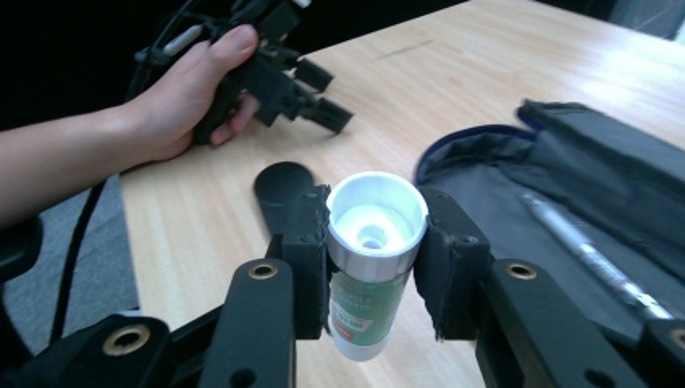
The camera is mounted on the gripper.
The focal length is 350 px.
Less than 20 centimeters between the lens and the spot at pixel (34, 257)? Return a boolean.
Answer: false
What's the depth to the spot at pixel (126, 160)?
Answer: approximately 30.9 centimeters
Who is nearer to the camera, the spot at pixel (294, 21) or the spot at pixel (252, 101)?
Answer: the spot at pixel (294, 21)
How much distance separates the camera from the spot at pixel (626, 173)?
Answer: approximately 21.4 centimeters
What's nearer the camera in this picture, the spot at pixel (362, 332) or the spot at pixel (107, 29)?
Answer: the spot at pixel (362, 332)
